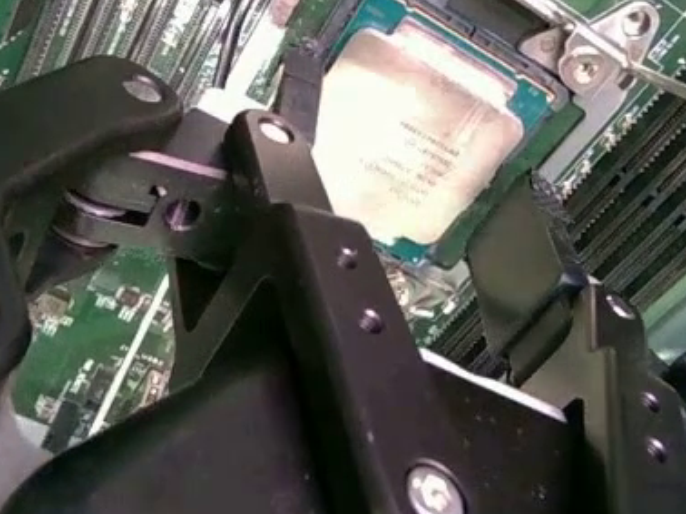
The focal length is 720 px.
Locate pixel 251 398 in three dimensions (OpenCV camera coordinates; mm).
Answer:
(-9, 14, 72)

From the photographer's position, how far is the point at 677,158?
15.7 centimetres

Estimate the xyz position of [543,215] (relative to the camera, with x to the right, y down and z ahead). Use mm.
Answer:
(38, -8, 137)

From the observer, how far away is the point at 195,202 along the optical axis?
105 mm

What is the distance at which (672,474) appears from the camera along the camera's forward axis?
83 millimetres

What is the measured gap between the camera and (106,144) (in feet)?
0.300

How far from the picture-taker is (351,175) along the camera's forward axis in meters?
0.158

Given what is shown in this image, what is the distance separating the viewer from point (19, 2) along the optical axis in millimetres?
124

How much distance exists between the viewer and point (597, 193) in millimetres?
163

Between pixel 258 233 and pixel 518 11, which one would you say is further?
pixel 518 11

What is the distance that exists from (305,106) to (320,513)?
79 mm

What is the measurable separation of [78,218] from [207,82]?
0.064m

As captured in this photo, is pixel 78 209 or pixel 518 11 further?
pixel 518 11

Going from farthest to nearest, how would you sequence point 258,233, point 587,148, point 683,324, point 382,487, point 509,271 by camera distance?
point 683,324 → point 587,148 → point 509,271 → point 258,233 → point 382,487

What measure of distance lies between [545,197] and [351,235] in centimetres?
6.8

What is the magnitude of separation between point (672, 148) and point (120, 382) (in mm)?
160

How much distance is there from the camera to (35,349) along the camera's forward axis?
0.207 meters

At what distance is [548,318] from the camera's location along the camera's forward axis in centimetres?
12.1

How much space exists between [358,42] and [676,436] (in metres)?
0.090

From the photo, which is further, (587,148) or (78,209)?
(587,148)

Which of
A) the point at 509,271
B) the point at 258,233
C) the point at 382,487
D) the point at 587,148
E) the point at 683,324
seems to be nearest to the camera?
the point at 382,487

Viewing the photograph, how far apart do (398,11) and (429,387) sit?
0.088m

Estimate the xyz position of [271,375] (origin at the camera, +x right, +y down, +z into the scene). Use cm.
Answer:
(-0.7, 1.2, 7.5)
